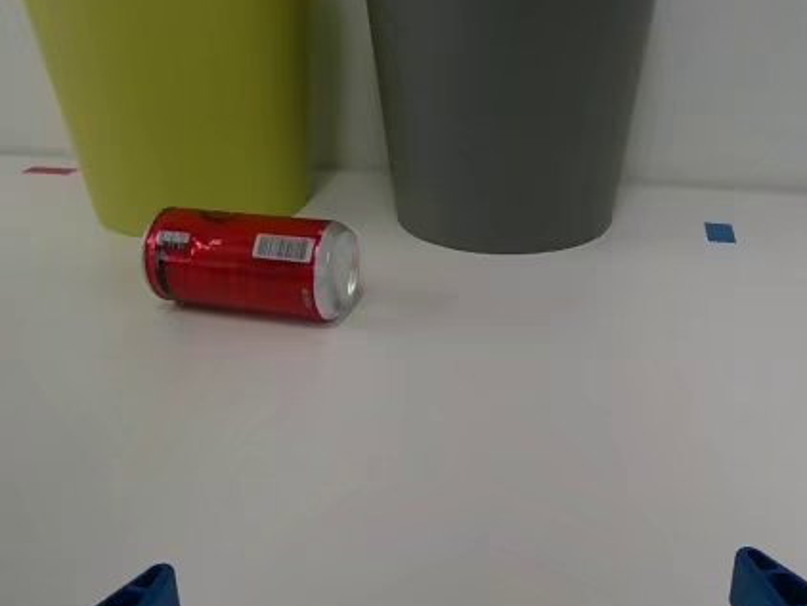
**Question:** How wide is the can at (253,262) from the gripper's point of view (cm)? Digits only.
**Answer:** 5.3

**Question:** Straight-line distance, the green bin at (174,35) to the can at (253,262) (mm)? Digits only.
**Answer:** 167

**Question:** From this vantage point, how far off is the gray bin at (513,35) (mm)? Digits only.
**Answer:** 413

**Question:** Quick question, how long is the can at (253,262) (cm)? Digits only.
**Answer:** 11.3

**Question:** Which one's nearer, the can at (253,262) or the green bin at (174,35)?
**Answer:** can

